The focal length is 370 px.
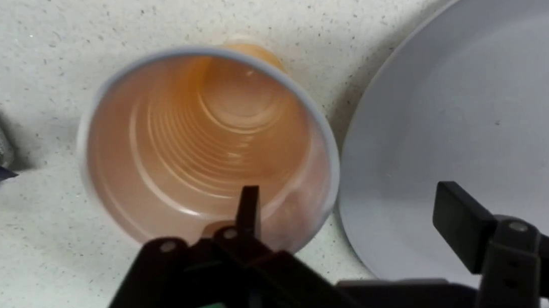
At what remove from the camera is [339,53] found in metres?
0.226

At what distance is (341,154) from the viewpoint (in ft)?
0.804

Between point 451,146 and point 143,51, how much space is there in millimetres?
210

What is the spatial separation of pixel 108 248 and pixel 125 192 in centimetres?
17.3

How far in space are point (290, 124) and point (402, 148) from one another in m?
0.080

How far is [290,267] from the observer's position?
0.092 metres

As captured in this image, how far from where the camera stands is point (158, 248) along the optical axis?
0.349 feet

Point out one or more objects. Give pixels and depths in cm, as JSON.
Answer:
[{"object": "orange cup", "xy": [236, 114], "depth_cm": 24.1}, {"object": "grey plate", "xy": [458, 109], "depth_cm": 23.5}]

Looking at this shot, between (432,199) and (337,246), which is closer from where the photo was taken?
(432,199)

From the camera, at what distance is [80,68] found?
237 mm

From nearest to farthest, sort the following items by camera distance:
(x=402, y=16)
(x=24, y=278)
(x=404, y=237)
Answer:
(x=402, y=16)
(x=404, y=237)
(x=24, y=278)

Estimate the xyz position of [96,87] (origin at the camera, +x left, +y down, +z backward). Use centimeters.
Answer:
(11.6, -4.3, -24.2)

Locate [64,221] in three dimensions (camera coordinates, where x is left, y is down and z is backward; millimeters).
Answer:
(164, 53, -289)

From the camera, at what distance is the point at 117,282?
0.315m

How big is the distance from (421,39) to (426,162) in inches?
3.34

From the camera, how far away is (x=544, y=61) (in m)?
0.220

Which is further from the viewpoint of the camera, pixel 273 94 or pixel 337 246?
pixel 337 246

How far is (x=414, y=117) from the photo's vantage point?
0.239m
